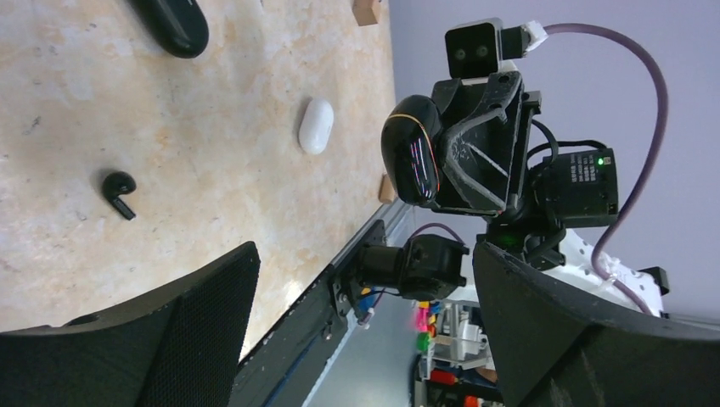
**Question:** is the small black earbud at [118, 184] more right than the gripper fingers
a: Yes
b: No
**Answer:** b

**Question:** how far ahead along the gripper direction is the small black earbud at [118, 184]
a: 22 millimetres
b: 13 millimetres
c: 64 millimetres
d: 38 millimetres
**Answer:** c

